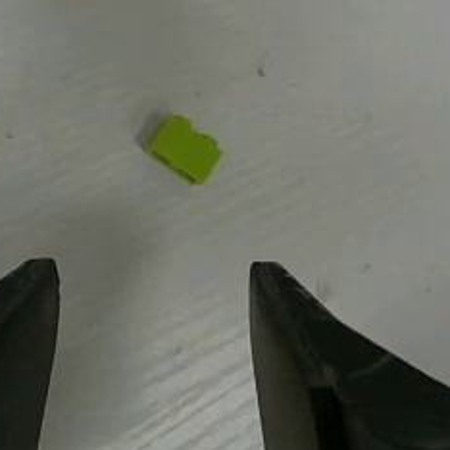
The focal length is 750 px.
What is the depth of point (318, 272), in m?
0.200
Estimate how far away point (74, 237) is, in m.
0.179
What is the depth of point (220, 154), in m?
0.185
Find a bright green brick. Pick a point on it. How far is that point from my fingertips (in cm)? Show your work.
Where the fingertips would meet: pixel (163, 277), depth: about 14.9 cm
Bright green brick: pixel (185, 150), depth: about 18.3 cm
Ahead = object depth - fingertip depth = 18.3 - 14.9 = 3.4 cm
Right of the fingertips: about 0.4 cm
Down from the fingertips: about -2.7 cm
Distance = sqrt(ahead^2 + right^2 + down^2) = sqrt(3.4^2 + 0.4^2 + (-2.7)^2) = 4.4 cm
